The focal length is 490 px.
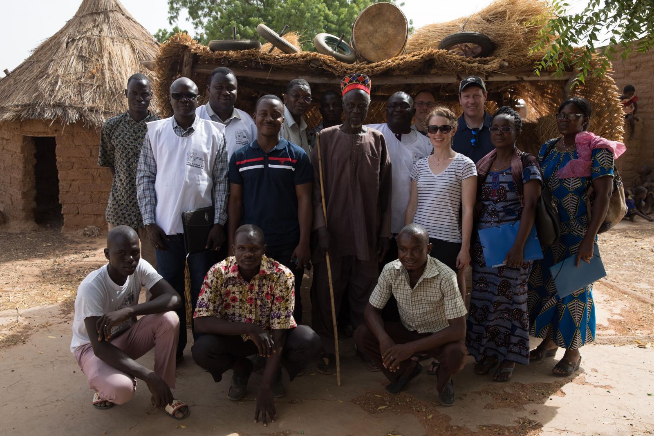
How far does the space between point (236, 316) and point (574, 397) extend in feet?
7.24

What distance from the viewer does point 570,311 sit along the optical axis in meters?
3.44

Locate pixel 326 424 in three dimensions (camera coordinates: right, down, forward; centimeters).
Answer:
(0, 118, 281)

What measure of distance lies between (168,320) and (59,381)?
1.03 meters

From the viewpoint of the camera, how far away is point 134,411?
2928mm

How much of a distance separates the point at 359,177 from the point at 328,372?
4.55ft

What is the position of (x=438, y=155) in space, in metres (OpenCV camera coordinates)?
(0.77, -0.43, 3.37)

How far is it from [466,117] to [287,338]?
2.19 metres

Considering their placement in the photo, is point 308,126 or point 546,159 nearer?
point 546,159

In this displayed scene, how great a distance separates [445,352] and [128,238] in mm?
1965

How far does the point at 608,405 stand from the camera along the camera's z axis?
3.02 meters

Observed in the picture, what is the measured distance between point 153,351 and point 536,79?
457 cm

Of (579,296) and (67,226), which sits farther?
(67,226)

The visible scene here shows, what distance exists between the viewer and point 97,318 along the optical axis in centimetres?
274

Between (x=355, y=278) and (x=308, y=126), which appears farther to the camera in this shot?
(x=308, y=126)

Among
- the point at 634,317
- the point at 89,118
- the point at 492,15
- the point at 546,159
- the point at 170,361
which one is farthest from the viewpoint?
the point at 89,118

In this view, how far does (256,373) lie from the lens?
345cm

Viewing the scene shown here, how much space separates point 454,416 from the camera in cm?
291

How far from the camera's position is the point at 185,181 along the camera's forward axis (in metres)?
3.28

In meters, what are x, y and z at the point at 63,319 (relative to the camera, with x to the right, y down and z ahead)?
(-2.45, 0.95, 4.59)

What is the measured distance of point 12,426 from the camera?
2752mm

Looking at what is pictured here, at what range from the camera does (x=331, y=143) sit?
3.40 meters

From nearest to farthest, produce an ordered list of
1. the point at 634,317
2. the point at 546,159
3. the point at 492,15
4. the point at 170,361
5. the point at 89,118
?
1. the point at 170,361
2. the point at 546,159
3. the point at 634,317
4. the point at 492,15
5. the point at 89,118
